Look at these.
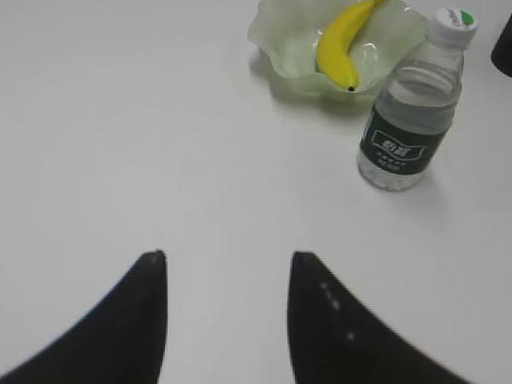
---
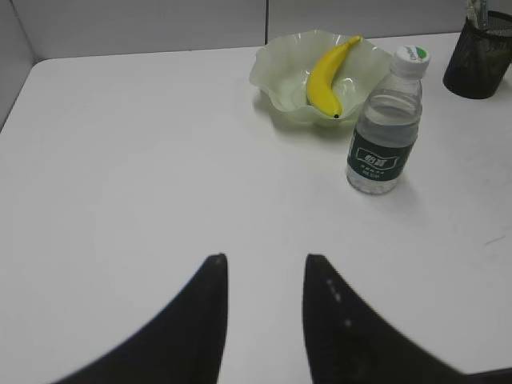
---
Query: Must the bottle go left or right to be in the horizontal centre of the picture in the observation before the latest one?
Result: Left
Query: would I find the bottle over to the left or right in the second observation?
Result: Right
